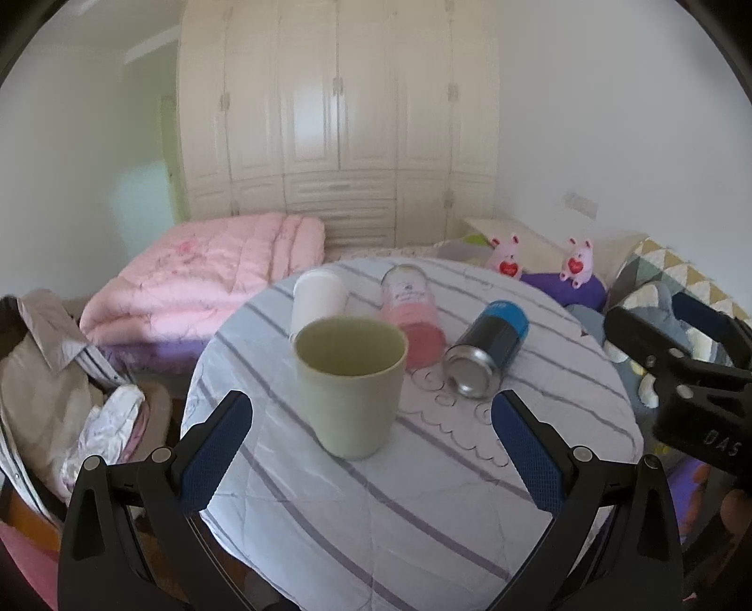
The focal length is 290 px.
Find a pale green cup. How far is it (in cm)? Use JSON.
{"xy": [351, 361], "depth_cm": 23.0}
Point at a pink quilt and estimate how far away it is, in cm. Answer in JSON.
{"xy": [178, 291], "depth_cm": 79.4}
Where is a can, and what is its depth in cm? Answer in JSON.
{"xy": [476, 364], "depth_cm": 24.8}
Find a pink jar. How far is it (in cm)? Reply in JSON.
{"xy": [408, 306], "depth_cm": 30.7}
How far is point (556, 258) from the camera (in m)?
1.231
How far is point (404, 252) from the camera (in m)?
1.653
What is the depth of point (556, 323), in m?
0.376
